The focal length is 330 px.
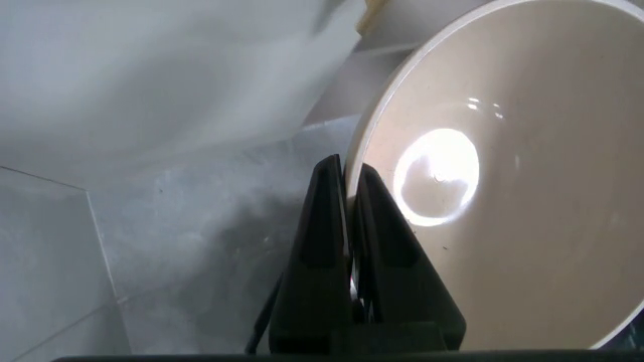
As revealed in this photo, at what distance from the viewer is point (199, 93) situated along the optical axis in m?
0.32

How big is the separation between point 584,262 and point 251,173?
686 mm

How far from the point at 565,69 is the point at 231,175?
27.28 inches

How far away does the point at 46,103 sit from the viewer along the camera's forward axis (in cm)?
24.4

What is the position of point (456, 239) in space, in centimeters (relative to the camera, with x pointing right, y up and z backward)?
(7.2, -2.9, -17.5)

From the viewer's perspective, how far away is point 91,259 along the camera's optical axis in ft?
2.01

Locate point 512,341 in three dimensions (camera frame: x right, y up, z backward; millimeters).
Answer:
(86, -70, -147)

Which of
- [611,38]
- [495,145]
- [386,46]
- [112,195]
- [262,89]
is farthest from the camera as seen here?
[112,195]

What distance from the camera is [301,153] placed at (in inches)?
32.04

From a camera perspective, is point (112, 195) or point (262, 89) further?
point (112, 195)

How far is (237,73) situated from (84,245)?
1.669 ft

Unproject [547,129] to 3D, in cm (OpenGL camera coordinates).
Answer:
(10.8, 2.7, -15.6)

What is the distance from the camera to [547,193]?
0.16 m

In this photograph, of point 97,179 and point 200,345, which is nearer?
point 97,179

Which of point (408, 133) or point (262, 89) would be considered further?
point (262, 89)

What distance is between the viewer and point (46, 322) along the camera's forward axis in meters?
0.45

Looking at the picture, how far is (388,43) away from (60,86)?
0.37 m

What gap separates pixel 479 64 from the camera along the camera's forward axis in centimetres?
14.0

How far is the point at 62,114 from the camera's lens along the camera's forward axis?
10.49 inches

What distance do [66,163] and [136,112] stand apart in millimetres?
152

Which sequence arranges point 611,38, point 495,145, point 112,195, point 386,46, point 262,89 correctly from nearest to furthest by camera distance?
1. point 611,38
2. point 495,145
3. point 262,89
4. point 386,46
5. point 112,195

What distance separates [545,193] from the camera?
0.531ft
